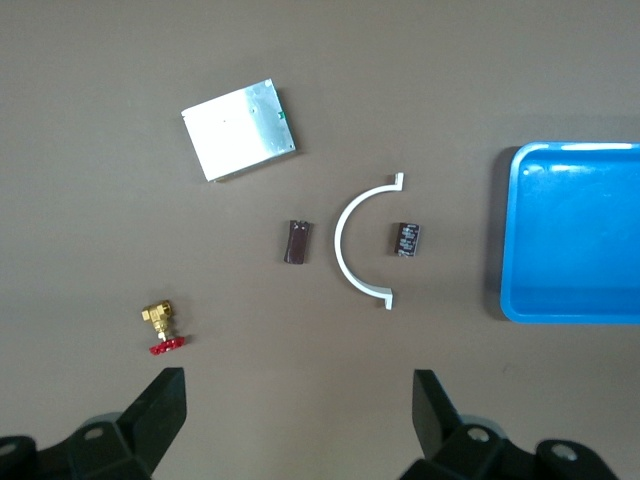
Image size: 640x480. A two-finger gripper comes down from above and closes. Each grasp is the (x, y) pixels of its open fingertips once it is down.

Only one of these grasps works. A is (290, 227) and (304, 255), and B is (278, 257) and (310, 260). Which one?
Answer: B

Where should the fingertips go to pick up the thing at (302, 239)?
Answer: [[282, 238], [313, 244]]

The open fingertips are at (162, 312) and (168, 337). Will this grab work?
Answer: No

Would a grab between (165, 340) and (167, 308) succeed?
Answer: No

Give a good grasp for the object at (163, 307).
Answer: [[160, 297], [168, 352]]

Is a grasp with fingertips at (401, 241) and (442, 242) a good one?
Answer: No

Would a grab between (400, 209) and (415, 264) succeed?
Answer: Yes

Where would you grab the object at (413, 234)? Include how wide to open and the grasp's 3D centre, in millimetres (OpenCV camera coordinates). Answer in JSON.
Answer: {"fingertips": [[389, 235], [421, 241]], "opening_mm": 49, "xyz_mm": [122, -9, 577]}

